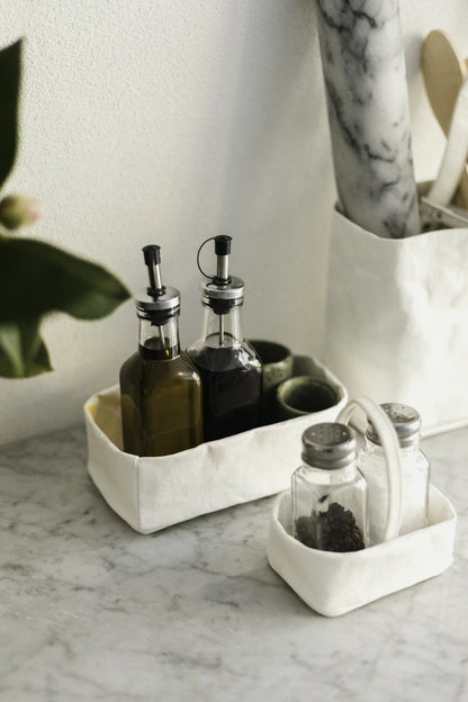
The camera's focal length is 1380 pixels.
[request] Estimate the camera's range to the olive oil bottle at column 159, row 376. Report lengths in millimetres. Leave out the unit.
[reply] 1156
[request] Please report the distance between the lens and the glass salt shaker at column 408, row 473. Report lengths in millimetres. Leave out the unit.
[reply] 1128
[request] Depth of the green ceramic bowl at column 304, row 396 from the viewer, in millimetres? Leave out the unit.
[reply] 1270
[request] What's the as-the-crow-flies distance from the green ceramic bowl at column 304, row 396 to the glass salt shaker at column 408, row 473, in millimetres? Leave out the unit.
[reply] 172
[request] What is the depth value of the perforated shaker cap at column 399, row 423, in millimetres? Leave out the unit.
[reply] 1107
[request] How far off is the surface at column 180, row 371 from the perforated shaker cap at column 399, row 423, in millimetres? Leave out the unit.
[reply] 190
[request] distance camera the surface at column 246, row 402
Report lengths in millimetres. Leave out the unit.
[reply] 1206
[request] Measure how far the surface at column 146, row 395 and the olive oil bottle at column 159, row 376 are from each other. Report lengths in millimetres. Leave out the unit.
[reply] 20
